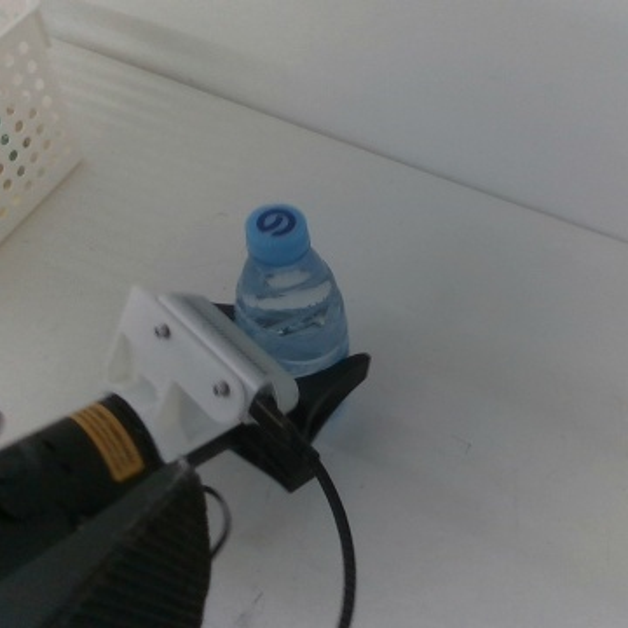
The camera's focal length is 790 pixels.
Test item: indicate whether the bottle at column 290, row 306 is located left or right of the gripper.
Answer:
Left.
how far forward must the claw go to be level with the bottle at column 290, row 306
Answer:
Around 295 mm.
